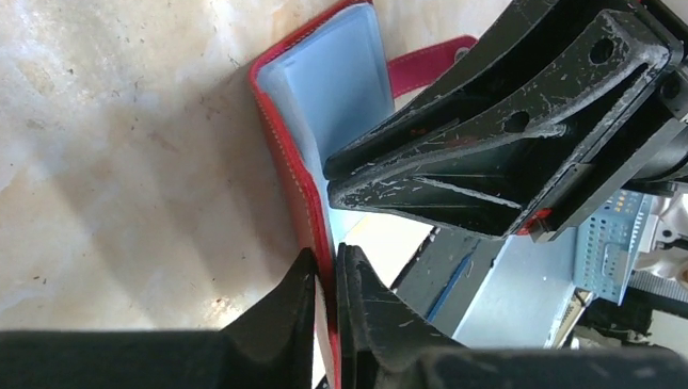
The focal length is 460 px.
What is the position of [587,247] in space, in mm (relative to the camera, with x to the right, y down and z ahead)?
(425, 93, 811)

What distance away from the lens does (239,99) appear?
16.8 centimetres

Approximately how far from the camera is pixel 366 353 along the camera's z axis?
72 millimetres

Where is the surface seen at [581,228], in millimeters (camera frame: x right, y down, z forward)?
(408, 59, 797)

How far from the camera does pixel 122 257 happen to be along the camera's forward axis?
0.472 feet

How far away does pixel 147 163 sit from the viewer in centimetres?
14.4

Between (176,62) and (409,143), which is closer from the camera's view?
(176,62)

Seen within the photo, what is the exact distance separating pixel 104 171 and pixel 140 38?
4.0cm

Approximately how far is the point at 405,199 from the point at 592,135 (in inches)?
2.89

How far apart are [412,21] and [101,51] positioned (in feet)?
0.563

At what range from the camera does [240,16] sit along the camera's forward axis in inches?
6.34

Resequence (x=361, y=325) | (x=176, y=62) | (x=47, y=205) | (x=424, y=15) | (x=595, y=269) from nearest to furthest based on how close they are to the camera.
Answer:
(x=361, y=325) → (x=47, y=205) → (x=176, y=62) → (x=424, y=15) → (x=595, y=269)

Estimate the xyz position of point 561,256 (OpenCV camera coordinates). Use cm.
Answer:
(35.0, 10.0, 74.7)

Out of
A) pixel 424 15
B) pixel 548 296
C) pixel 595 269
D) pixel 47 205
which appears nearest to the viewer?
pixel 47 205

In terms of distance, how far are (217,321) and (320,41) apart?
120 millimetres

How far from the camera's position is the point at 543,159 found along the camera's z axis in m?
0.175

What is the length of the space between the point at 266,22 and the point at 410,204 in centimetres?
9.4

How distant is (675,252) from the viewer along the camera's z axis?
131.3 cm

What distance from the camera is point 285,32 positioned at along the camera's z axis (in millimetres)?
179

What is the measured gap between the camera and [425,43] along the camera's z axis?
267 mm

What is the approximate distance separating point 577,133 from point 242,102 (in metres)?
0.119

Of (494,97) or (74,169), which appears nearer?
(74,169)

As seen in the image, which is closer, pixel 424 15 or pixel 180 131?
pixel 180 131
